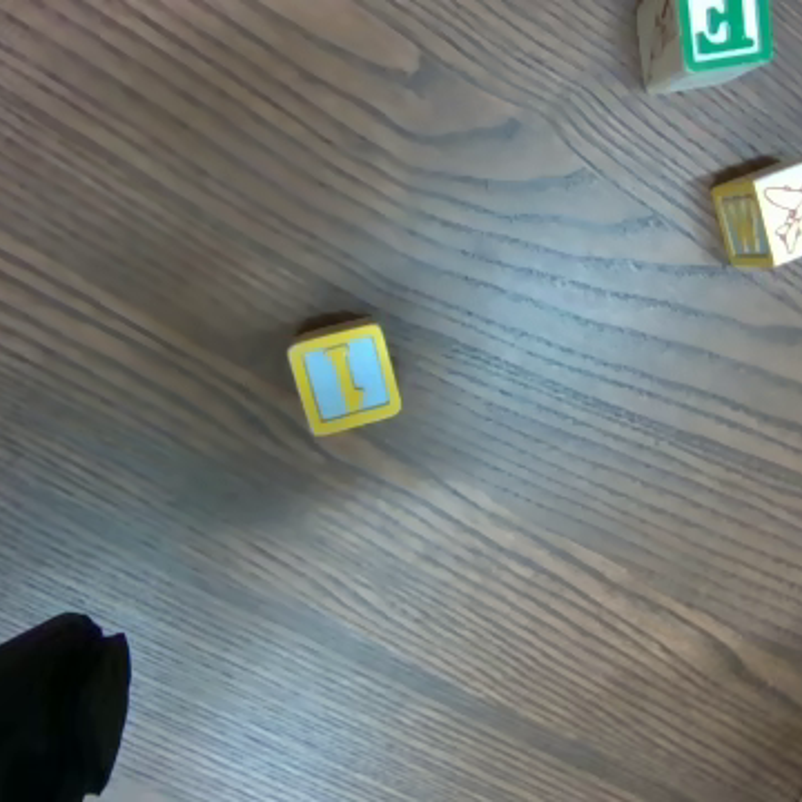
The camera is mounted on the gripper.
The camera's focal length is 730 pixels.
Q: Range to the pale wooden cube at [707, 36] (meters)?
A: 0.222 m.
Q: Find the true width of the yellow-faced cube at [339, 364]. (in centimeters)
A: 2.9 cm.
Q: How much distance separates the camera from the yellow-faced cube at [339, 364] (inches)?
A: 8.8 in.
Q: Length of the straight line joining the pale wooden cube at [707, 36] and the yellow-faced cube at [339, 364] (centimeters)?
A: 15.2 cm.
